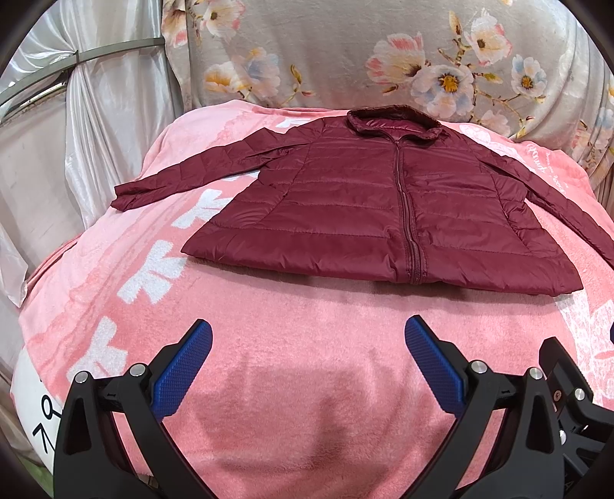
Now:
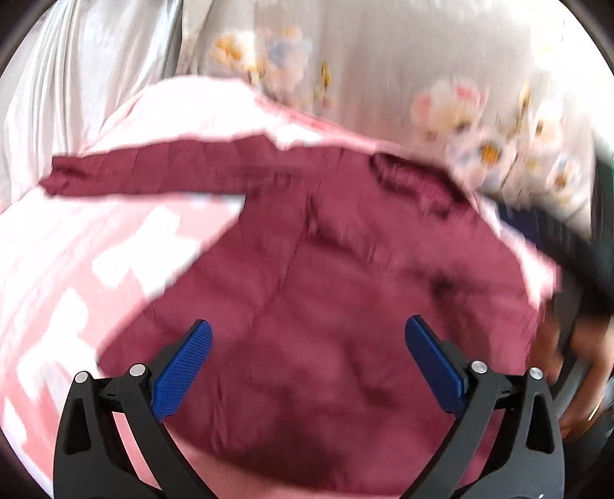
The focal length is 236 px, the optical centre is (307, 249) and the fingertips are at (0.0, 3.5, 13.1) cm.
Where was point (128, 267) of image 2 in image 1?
[195, 216]
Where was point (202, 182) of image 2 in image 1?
[230, 170]
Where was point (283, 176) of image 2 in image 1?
[283, 150]
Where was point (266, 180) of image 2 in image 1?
[272, 156]
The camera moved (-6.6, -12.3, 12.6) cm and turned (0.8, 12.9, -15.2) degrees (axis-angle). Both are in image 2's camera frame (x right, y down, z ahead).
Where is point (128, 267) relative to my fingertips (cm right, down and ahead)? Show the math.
Match in image 1: (195, 216)
Lens distortion: too large to triangulate
Depth by eye ~ 19.1 cm
Right of the camera ~ -18.4 cm
Down from the camera ~ 1.8 cm
Offset = (right, down, depth) - fingertips = (-18.4, 1.8, 19.1) - (0.0, 3.5, 13.1) = (-18.4, -1.7, 6.0) cm
Between the fingers? no
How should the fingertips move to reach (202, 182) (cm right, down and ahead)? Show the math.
Match in image 1: (230, 170)
Lens distortion: too large to triangulate
Depth by eye ~ 30.4 cm
Right of the camera ~ -15.0 cm
Down from the camera ~ -9.5 cm
Offset = (right, down, depth) - fingertips = (-15.0, -9.5, 30.4) - (0.0, 3.5, 13.1) = (-15.0, -13.0, 17.3) cm
Between the fingers? no
